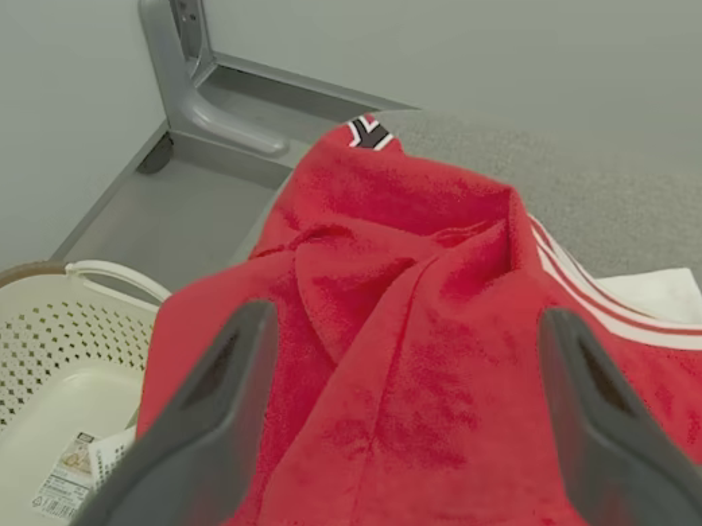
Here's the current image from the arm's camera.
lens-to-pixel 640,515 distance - 6.8 cm.
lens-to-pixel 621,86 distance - 74.7 cm.
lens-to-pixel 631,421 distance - 7.9 cm.
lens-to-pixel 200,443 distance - 7.7 cm.
